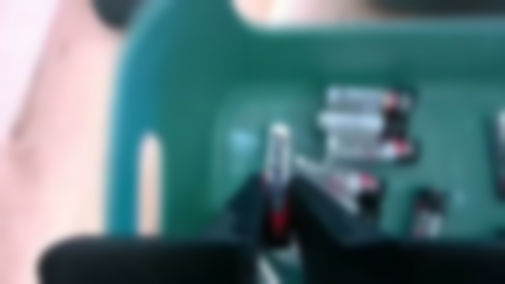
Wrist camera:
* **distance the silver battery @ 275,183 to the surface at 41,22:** 19.1cm
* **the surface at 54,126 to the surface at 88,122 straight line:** 2.2cm
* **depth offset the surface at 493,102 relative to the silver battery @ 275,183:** 4.9cm
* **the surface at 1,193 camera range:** 15.7cm
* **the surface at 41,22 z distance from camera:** 16.6cm
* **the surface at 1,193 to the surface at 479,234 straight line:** 28.1cm
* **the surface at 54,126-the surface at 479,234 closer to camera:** The surface at 479,234
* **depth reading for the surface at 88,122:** 15.9cm
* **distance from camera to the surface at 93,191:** 15.5cm
